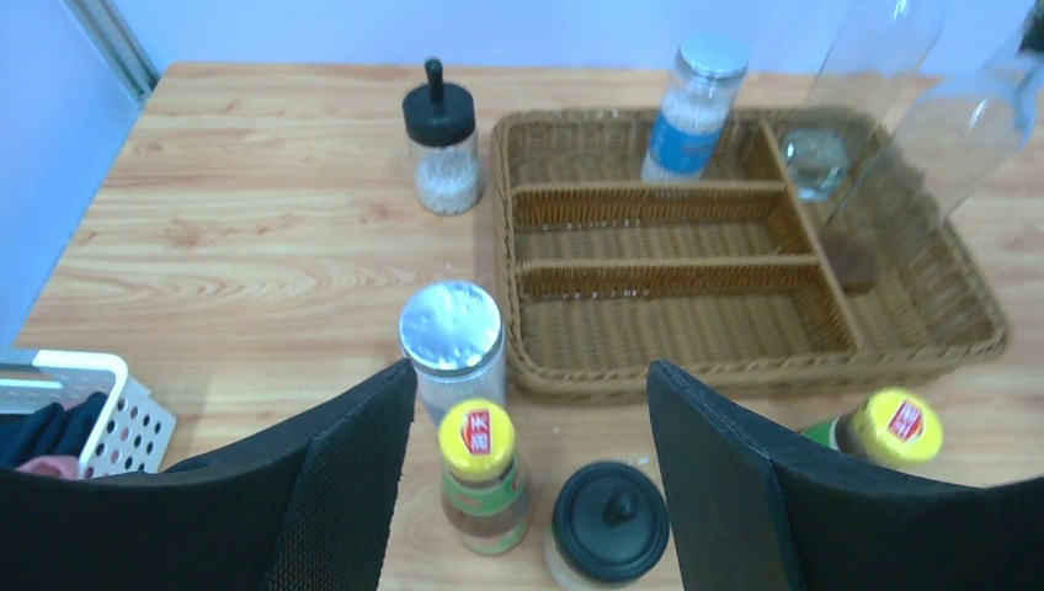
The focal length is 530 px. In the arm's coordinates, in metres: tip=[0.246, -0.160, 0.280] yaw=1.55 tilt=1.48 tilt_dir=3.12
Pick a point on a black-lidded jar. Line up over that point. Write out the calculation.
Black-lidded jar: pixel (607, 536)
Going straight down, the gripper lands at: (518, 500)
Gap right in the image ≈ 0.047 m
Gap up in the image ≈ -0.013 m
Image right, in the arm's axes = (cos(yaw), sin(yaw)) = (cos(1.55), sin(1.55)) = (0.021, 1.000)
Image up, in the arm's axes = (-sin(yaw), cos(yaw)) = (-1.000, 0.021)
Move = gap right × image right + gap up × image up = 0.047 × (0.021, 1.000) + (-0.013) × (-1.000, 0.021) = (0.014, 0.047) m
Goal = tip + move = (0.246, -0.160) + (0.014, 0.047) = (0.260, -0.113) m
Length of the move = √(0.014² + 0.047²) = 0.049 m
Lined up already (within 0.02 m)? 0.049 ≥ 0.02, so no
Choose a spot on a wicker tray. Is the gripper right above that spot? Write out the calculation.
Wicker tray: pixel (654, 271)
Going straight down, the gripper lands at: (518, 500)
Gap right in the image ≈ 0.107 m
Gap up in the image ≈ 0.200 m
Image right, in the arm's axes = (cos(yaw), sin(yaw)) = (cos(1.55), sin(1.55)) = (0.021, 1.000)
Image up, in the arm's axes = (-sin(yaw), cos(yaw)) = (-1.000, 0.021)
Move = gap right × image right + gap up × image up = 0.107 × (0.021, 1.000) + 0.200 × (-1.000, 0.021) = (-0.198, 0.111) m
Goal = tip + move = (0.246, -0.160) + (-0.198, 0.111) = (0.048, -0.049) m
Length of the move = √((-0.198)² + 0.111²) = 0.227 m
Lined up (within 0.02 m)? 0.227 ≥ 0.02, so no
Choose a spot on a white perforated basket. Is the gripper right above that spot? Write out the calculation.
White perforated basket: pixel (44, 376)
Going straight down, the gripper lands at: (518, 500)
Gap right in the image ≈ -0.322 m
Gap up in the image ≈ 0.084 m
Image right, in the arm's axes = (cos(yaw), sin(yaw)) = (cos(1.55), sin(1.55)) = (0.021, 1.000)
Image up, in the arm's axes = (-sin(yaw), cos(yaw)) = (-1.000, 0.021)
Move = gap right × image right + gap up × image up = -0.322 × (0.021, 1.000) + 0.084 × (-1.000, 0.021) = (-0.091, -0.320) m
Goal = tip + move = (0.246, -0.160) + (-0.091, -0.320) = (0.155, -0.480) m
Length of the move = √((-0.091)² + (-0.320)²) = 0.333 m
Lined up (within 0.02 m)? 0.333 ≥ 0.02, so no
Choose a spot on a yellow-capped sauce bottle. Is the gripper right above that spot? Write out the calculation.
Yellow-capped sauce bottle: pixel (889, 431)
Going straight down, the gripper lands at: (518, 500)
Gap right in the image ≈ 0.159 m
Gap up in the image ≈ 0.016 m
Image right, in the arm's axes = (cos(yaw), sin(yaw)) = (cos(1.55), sin(1.55)) = (0.021, 1.000)
Image up, in the arm's axes = (-sin(yaw), cos(yaw)) = (-1.000, 0.021)
Move = gap right × image right + gap up × image up = 0.159 × (0.021, 1.000) + 0.016 × (-1.000, 0.021) = (-0.013, 0.159) m
Goal = tip + move = (0.246, -0.160) + (-0.013, 0.159) = (0.233, -0.001) m
Length of the move = √((-0.013)² + 0.159²) = 0.160 m
Lined up (within 0.02 m)? 0.160 ≥ 0.02, so no
